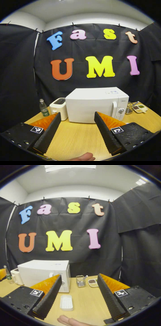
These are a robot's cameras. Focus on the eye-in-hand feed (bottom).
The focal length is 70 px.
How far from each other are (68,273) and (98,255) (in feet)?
1.847

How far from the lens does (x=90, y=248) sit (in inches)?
36.89

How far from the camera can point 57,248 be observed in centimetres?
88.3

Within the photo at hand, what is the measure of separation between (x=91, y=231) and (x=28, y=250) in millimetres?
916

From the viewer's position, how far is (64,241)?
2.975 feet

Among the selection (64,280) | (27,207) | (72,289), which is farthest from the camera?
(27,207)

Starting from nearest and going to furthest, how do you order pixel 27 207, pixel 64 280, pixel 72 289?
pixel 64 280 < pixel 72 289 < pixel 27 207

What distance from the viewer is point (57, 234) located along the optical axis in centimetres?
90.2

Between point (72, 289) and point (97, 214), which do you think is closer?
point (72, 289)

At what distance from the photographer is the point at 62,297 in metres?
0.340

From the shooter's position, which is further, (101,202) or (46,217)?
(101,202)

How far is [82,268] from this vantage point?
2.955 feet

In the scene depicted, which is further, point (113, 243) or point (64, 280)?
point (113, 243)

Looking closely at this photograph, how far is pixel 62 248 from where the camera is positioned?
0.893 m

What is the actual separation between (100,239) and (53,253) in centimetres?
66.9

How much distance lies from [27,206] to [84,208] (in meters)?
0.995

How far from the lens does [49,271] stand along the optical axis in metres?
0.421

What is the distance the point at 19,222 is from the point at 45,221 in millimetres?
487

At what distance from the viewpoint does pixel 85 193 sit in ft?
4.021

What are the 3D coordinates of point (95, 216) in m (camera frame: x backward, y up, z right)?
(-0.989, 0.503, 0.222)

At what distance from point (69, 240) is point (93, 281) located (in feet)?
2.065

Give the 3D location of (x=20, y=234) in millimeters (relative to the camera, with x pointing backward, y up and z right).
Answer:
(-757, 183, -867)

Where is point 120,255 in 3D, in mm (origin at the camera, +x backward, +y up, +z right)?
(-971, -167, 618)
